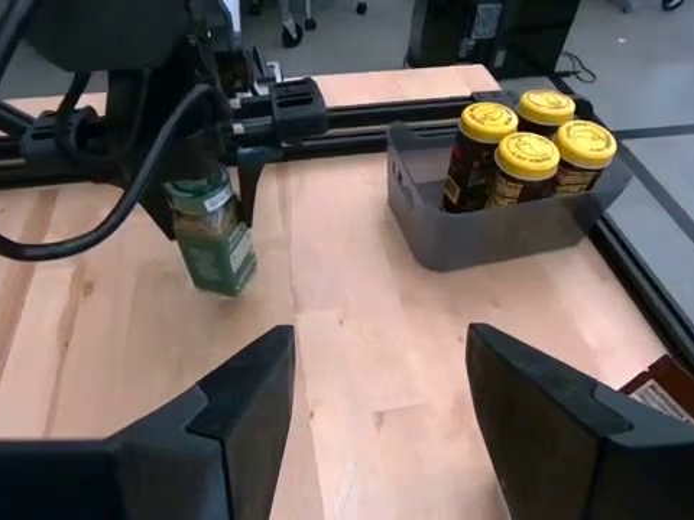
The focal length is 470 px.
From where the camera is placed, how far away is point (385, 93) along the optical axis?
0.639m

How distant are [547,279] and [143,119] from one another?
366 millimetres

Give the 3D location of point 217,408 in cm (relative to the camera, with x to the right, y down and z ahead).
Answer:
(-1.8, 2.1, 6.6)

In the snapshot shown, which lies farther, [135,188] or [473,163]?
[473,163]

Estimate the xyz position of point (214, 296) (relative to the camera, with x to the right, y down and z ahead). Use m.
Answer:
(-0.118, 0.033, 0.417)

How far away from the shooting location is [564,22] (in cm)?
222.8

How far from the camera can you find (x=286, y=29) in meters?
2.499

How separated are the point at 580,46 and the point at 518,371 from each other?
3161mm

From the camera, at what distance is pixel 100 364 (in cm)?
37.0

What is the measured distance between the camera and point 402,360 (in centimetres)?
38.2

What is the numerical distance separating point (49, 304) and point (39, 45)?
11.56 inches

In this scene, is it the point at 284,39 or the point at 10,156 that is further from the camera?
the point at 284,39

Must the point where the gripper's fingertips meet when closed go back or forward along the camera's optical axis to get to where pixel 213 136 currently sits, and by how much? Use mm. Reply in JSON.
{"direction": "forward", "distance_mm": 130}

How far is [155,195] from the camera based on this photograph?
319mm

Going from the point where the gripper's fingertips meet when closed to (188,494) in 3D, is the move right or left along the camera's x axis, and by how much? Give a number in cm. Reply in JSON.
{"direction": "left", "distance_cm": 2.5}

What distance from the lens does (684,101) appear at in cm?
231.9

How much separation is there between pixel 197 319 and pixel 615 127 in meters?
2.308

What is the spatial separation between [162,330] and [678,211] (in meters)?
1.999

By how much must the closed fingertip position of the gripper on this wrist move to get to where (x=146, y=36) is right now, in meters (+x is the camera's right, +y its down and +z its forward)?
(-0.089, -0.109, 0.078)

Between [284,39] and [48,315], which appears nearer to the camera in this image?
[48,315]

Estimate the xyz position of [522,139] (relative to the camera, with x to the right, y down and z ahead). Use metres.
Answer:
(0.145, -0.100, 0.390)

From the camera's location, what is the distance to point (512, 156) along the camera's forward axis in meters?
0.379

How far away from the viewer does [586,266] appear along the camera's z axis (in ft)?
1.484

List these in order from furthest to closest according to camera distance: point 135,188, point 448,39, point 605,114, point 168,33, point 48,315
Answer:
point 605,114, point 448,39, point 48,315, point 135,188, point 168,33

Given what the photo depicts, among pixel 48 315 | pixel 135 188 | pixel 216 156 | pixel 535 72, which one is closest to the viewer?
pixel 135 188

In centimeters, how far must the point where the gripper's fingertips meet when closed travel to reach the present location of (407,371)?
27.8

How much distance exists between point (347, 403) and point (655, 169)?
82.74 inches
